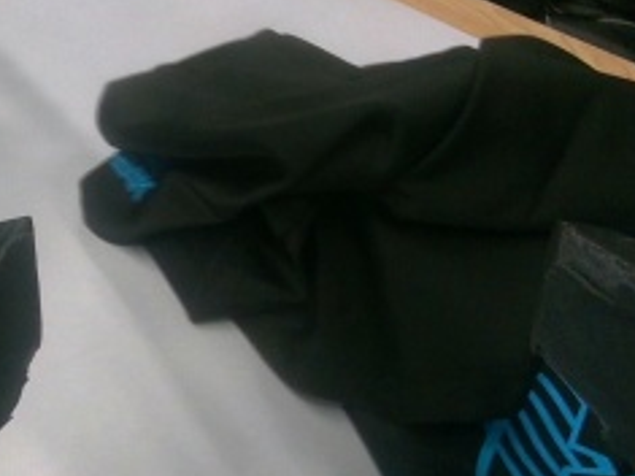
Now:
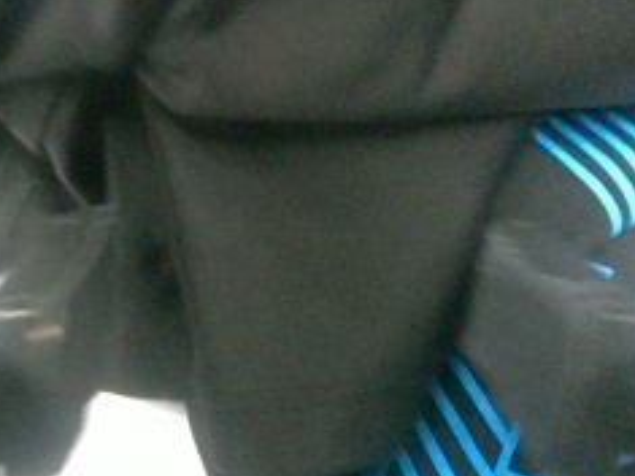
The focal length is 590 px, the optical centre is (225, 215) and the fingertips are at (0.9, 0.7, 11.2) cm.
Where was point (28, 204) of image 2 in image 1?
[246, 272]
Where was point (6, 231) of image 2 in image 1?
[232, 289]
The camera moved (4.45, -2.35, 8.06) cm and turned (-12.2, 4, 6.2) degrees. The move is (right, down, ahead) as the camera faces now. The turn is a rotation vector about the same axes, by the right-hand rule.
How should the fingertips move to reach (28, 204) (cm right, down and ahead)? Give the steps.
Match in image 1: (246, 272)
Lens distortion: small
Corrected for the turn = (246, 272) rotated by (12.2, -4, -6.2) degrees = (204, 146)
Disparity in x = 204 - 28 = 176 px
Pixels from centre = 204 - 225 = -21 px
Depth = (focal length × move right - pixels from centre × move ahead) / disparity = (590 × 4.45 - (-21) × 8.06) / 176 = (2625.5 - (-169.26)) / 176 = 2794.76 / 176 = 15.9 cm
Right of the camera = (x - centre x) × depth / focal length = (28 - 225) × 15.9 / 590 = -5.3 cm
Down from the camera = (y - centre y) × depth / focal length = (204 - 215) × 15.9 / 590 = -0.3 cm
From the fingertips = (right, down, depth) - fingertips = (-5.3, -0.3, 15.9) - (0.9, 0.7, 11.2) = (-6.2, -1.0, 4.7) cm
Would closing now pinch that exact spot? no
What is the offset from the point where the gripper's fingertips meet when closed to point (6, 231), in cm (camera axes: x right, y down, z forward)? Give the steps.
Match in image 1: (232, 289)
Lens distortion: small
Corrected for the turn = (232, 289) rotated by (12.2, -4, -6.2) degrees = (192, 164)
Disparity in x = 192 - 6 = 186 px
Pixels from centre = 192 - 225 = -33 px
Depth = (focal length × move right - pixels from centre × move ahead) / disparity = (590 × 4.45 - (-33) × 8.06) / 186 = (2625.5 - (-265.98)) / 186 = 2891.48 / 186 = 15.5 cm
Right of the camera = (x - centre x) × depth / focal length = (6 - 225) × 15.5 / 590 = -5.8 cm
Down from the camera = (y - centre y) × depth / focal length = (231 - 215) × 15.5 / 590 = 0.4 cm
From the fingertips = (right, down, depth) - fingertips = (-5.8, 0.4, 15.5) - (0.9, 0.7, 11.2) = (-6.7, -0.3, 4.3) cm
Would closing now pinch that exact spot? no
